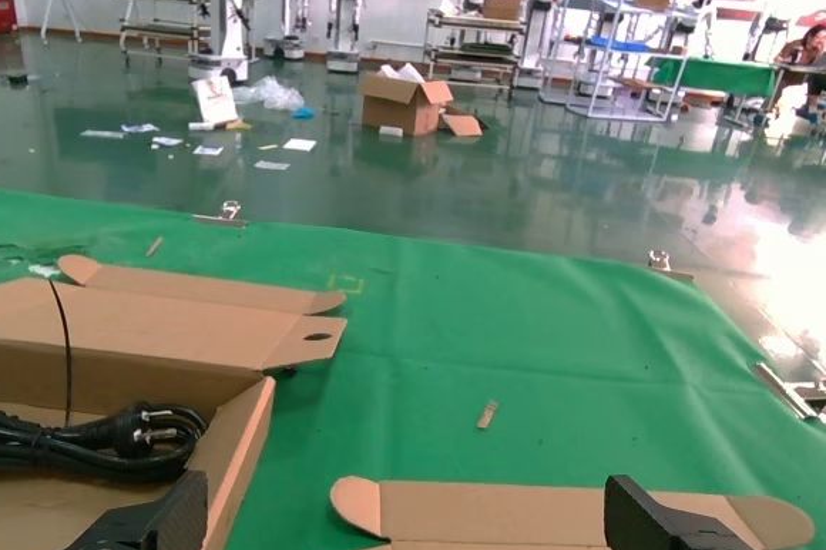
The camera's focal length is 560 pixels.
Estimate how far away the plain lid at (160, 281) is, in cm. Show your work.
Actual span ≈ 29.2 cm
Opposite edges: (60, 267), (338, 307)
Span in the image = √((338 − 60)² + (307 − 267)²) = 281 px
Depth = focal length × actual span / span in the image = 560 × 29.2 / 281 = 58.2 cm
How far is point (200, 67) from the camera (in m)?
5.314
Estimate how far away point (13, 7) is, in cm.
602.6
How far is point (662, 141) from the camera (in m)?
4.523
